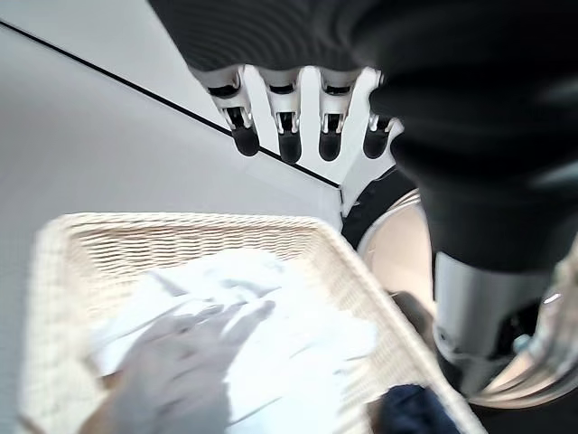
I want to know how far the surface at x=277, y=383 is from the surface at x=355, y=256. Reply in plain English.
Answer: Somewhere around 0.189 m.
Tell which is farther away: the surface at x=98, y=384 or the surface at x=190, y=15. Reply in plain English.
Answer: The surface at x=98, y=384, it's more distant.
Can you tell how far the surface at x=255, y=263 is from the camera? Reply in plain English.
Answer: The camera is 0.366 m from the surface at x=255, y=263.
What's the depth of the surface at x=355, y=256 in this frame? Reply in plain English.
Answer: I'd estimate 0.388 m.
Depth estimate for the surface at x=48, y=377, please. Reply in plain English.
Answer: Roughly 0.175 m.
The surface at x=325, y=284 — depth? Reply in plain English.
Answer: Depth: 0.400 m.
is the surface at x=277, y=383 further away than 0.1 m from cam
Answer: yes
